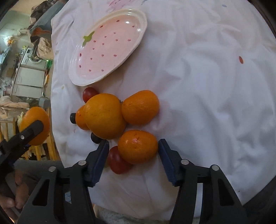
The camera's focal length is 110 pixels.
Determine whether the mandarin at (138, 146) is positioned farther from the camera than point (127, 178). No
How far away does point (121, 154) sit from the point where this was shot (centimeters)? 11.1 centimeters
Depth to point (156, 147), please. In centimeters, please. 11.0 centimeters
Give me the direct distance from the mandarin at (138, 146) to point (200, 131). In centimeters, please. 6.5 centimeters
In this picture, how far from the camera is point (200, 131) (centimeters)? 9.6 centimeters
